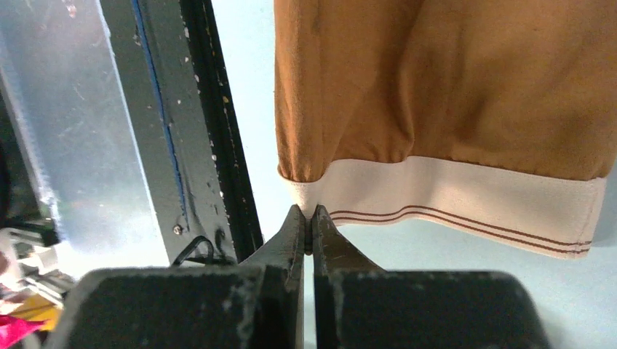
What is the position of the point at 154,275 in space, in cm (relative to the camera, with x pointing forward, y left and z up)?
(3.4, 1.7, -1.1)

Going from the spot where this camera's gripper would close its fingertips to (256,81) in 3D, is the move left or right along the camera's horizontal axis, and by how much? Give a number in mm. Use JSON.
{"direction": "left", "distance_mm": 39}

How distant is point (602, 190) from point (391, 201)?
0.086 meters

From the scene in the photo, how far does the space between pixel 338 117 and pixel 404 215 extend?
6.7 cm

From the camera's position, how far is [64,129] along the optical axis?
441mm

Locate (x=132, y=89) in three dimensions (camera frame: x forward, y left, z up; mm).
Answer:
(313, 180, 87)

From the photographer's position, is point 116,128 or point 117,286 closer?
point 117,286

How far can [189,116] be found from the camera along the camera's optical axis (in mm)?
274

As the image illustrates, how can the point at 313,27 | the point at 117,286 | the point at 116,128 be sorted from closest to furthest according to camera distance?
the point at 117,286
the point at 313,27
the point at 116,128

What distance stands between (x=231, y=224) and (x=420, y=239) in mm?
164

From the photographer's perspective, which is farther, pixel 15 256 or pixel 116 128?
pixel 15 256

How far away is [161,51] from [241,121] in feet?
0.356

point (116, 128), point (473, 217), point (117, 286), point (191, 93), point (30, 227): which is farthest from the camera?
point (30, 227)

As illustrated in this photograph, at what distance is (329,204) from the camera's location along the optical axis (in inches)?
6.22

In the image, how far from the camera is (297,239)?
101 millimetres

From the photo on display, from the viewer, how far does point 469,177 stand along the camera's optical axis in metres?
0.152

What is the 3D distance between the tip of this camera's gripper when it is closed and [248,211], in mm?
129

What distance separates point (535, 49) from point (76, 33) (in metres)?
0.440

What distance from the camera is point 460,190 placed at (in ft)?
0.510

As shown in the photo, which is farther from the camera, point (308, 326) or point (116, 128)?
point (116, 128)

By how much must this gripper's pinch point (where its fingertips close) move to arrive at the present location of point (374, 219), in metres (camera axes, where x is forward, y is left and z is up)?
(0.018, -0.034, -0.006)

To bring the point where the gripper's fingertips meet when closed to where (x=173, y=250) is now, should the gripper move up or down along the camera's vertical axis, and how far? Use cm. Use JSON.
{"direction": "down", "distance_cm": 6.4}

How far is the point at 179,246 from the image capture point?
0.330 meters

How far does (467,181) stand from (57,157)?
1.897 ft

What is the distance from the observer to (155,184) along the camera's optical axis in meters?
0.329

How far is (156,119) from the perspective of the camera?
29.8cm

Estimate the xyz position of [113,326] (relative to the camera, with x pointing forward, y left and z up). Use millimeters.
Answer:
(31, 20, -15)
